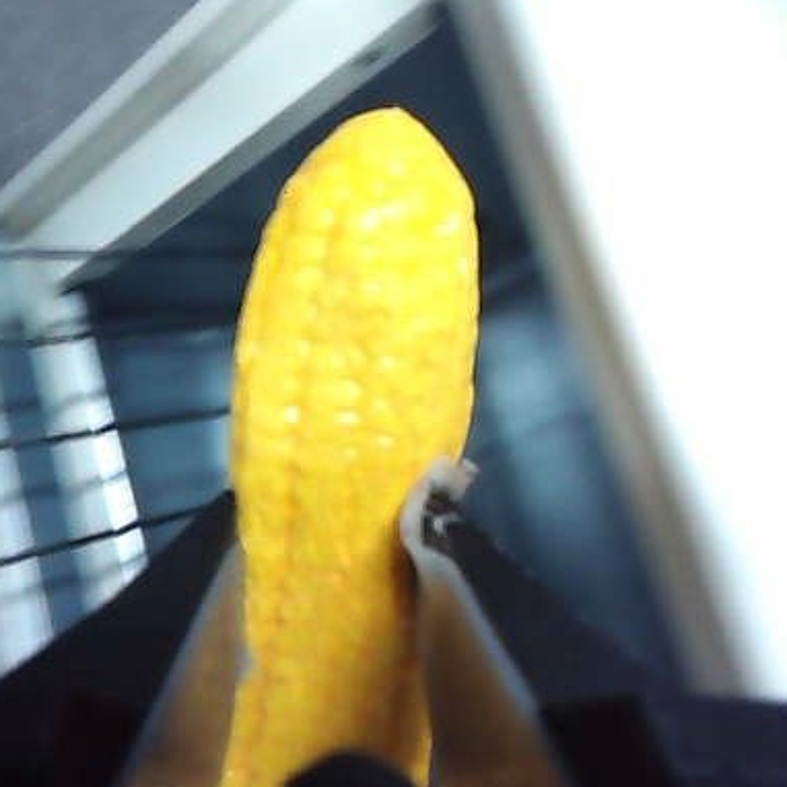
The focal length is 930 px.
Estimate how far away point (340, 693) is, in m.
0.115
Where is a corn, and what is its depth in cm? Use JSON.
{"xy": [355, 340], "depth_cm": 11.6}
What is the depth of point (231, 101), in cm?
21.0
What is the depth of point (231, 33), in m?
0.208
